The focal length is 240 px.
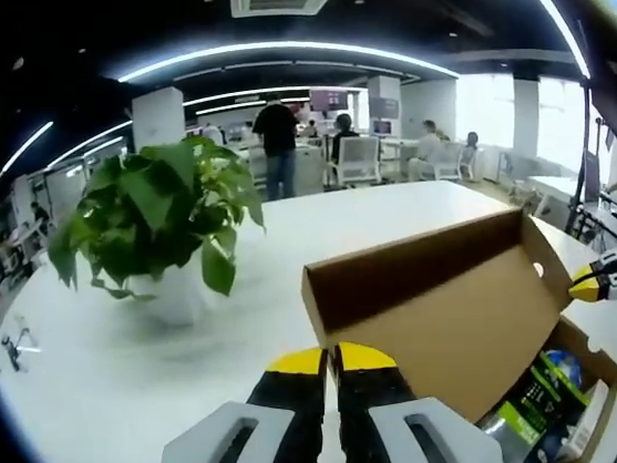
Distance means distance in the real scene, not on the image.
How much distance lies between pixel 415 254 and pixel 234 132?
650.4 cm

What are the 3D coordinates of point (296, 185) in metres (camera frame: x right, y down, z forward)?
(-0.159, -0.581, 2.925)

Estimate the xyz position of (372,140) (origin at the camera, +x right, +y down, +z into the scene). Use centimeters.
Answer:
(69.7, -103.0, 240.8)

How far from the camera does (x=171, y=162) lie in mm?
208

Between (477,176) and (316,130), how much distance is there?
3449 millimetres

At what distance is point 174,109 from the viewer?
4040 millimetres

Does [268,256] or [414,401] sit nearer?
[414,401]

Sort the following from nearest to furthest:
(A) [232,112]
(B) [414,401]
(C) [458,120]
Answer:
1. (B) [414,401]
2. (C) [458,120]
3. (A) [232,112]

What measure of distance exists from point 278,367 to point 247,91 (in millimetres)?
6549

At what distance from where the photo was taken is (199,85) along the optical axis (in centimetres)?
444.3

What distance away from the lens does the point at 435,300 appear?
0.160 metres

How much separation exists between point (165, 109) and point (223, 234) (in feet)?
17.746

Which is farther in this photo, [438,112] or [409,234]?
[438,112]

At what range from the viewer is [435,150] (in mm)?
2539

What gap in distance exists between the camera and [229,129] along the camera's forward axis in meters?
5.627

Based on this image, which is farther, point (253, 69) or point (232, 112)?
point (232, 112)

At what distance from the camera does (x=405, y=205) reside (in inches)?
30.40

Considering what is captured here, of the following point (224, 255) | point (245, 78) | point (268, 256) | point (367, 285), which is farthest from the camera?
point (245, 78)

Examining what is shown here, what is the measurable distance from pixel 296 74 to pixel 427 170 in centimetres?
433.9

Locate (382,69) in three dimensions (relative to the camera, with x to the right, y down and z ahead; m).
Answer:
(1.715, -4.076, 4.589)

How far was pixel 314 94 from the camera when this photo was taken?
2.832 metres

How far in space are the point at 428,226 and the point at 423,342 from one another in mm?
544

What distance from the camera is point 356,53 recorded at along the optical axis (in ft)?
12.523
